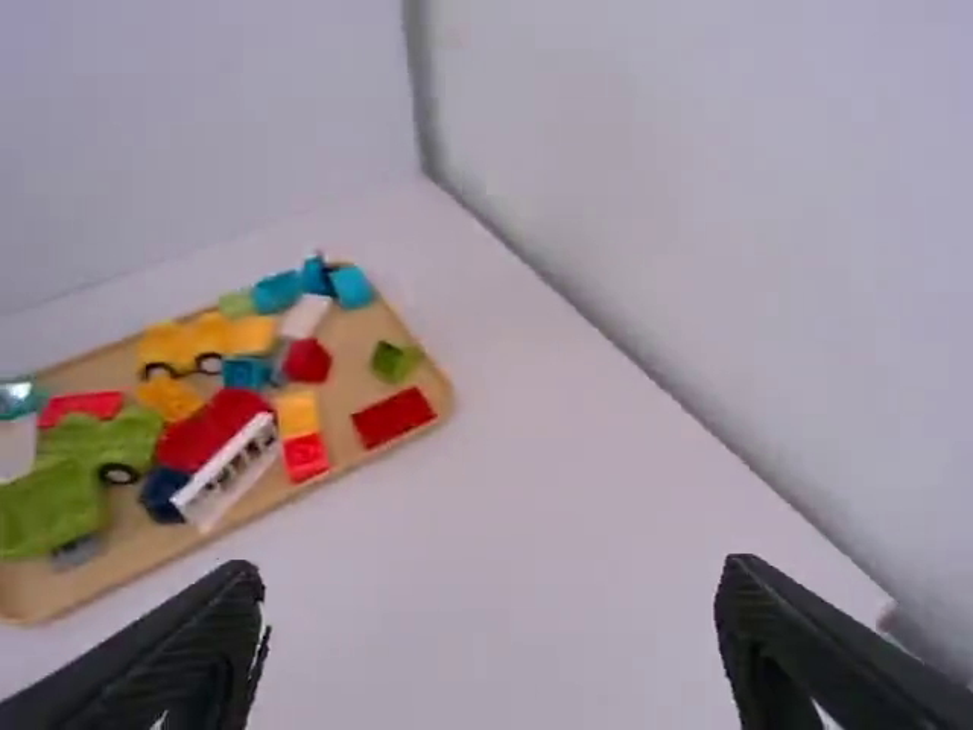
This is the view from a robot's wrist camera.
Q1. How much more must the gripper move forward for its fingers to be level with the red block at pixel (393, 417)?
A1. 376 millimeters

Q2. The gripper must shift which way to line up with the red block at pixel (393, 417), left or right?
A2. Left

